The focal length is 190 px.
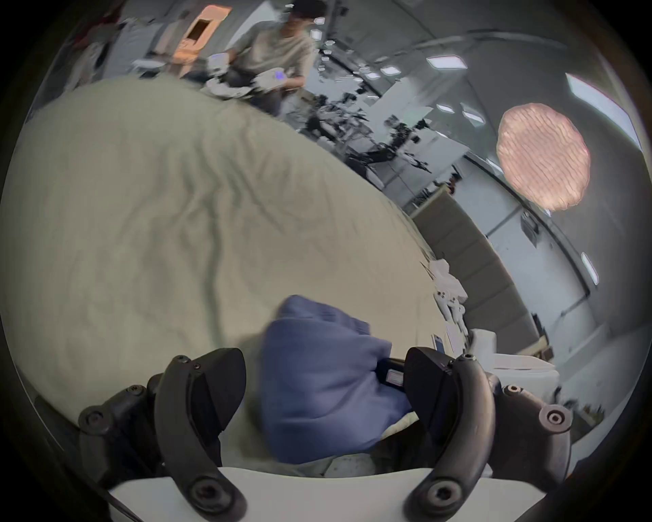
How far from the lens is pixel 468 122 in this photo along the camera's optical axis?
511.2 cm

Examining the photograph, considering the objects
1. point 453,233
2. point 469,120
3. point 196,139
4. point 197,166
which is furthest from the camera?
point 469,120

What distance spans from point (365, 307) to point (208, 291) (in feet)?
0.858

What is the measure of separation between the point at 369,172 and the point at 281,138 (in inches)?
89.33

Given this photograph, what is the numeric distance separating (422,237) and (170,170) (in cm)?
131.2

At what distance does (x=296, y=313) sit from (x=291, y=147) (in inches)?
23.91

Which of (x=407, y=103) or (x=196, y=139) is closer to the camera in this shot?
(x=196, y=139)

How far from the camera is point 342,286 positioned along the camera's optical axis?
33.3 centimetres

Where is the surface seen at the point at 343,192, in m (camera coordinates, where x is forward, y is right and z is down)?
(0.641, 0.059, -0.238)

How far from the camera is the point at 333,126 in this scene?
11.821 feet

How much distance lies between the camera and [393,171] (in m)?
3.541

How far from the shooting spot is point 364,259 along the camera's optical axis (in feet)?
1.477

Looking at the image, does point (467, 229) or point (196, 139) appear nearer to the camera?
point (196, 139)

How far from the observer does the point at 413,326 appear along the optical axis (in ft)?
1.409

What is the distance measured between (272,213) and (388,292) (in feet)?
1.025

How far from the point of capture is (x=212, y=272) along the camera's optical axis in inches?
7.46

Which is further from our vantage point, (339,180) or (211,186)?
(339,180)

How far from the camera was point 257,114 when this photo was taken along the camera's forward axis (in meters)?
0.653

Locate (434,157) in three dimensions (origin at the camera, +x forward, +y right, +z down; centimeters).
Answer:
(261.8, 183.3, -176.5)

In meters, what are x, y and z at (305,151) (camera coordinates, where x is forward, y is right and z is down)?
(0.678, -0.082, -0.435)

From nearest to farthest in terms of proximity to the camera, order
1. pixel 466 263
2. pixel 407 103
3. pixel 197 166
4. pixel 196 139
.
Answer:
pixel 197 166
pixel 196 139
pixel 466 263
pixel 407 103

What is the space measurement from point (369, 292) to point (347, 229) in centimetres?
18.0

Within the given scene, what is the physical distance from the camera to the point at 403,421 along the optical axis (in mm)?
231
